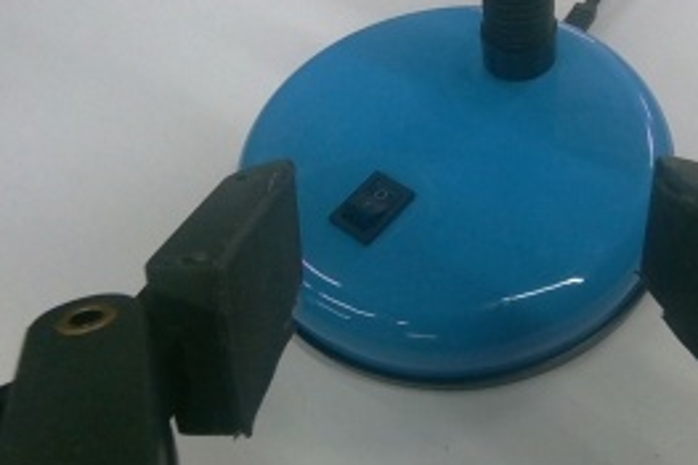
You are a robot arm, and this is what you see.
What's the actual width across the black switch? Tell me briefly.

Just about 0.019 meters.

